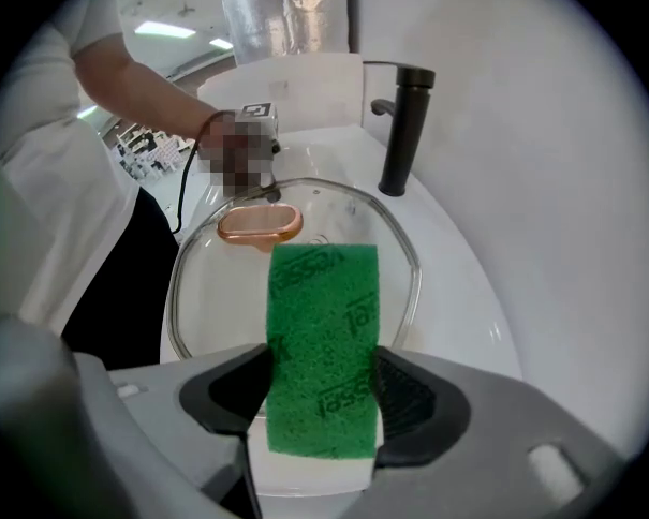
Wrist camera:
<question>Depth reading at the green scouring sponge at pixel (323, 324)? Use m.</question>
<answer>Approx. 0.088 m.</answer>
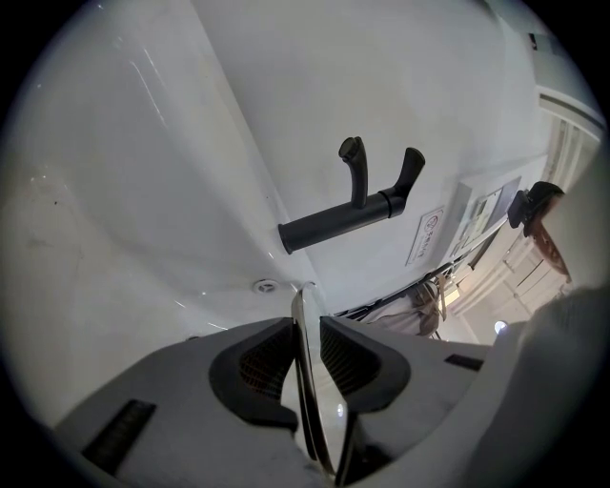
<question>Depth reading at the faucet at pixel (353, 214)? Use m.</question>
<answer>Approx. 0.185 m.</answer>
